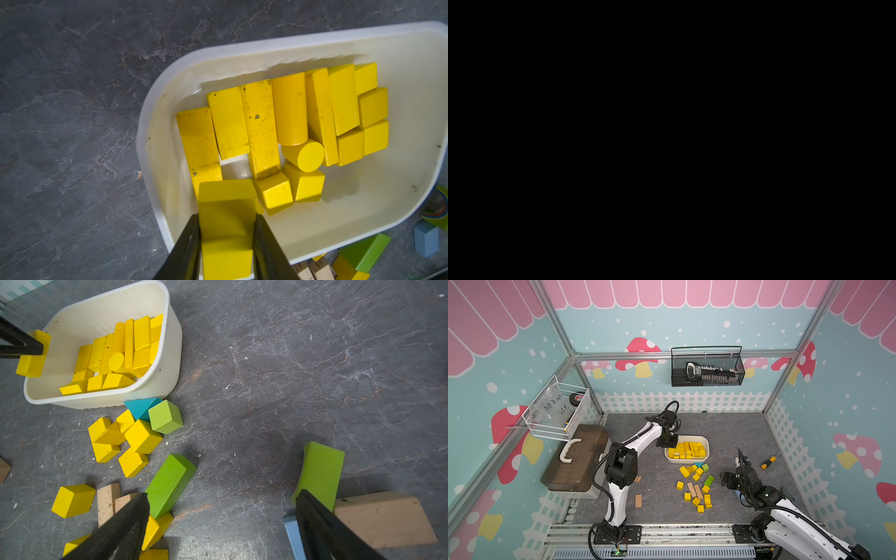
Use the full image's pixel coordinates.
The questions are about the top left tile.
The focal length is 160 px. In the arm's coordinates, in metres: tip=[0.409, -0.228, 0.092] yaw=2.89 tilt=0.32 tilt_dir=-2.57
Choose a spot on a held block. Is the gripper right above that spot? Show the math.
Held block: pixel (226, 194)
Going straight down, the gripper lands at: (226, 224)
Gap right in the picture: about -0.001 m
Gap up in the picture: about 0.024 m
Picture right, in the arm's axes = (cos(yaw), sin(yaw)) = (cos(2.89), sin(2.89)) = (-0.969, 0.249)
Picture up, in the arm's axes = (-sin(yaw), cos(yaw)) = (-0.249, -0.969)
Move = gap right * picture right + gap up * picture up = -0.001 * (-0.969, 0.249) + 0.024 * (-0.249, -0.969) = (-0.005, -0.024) m
Target = tip + move = (0.409, -0.228) + (-0.005, -0.024) = (0.404, -0.252) m
Distance to move = sqrt((-0.005)^2 + (-0.024)^2) = 0.025 m
Lined up (within 0.02 m)? 0.025 >= 0.02, so no
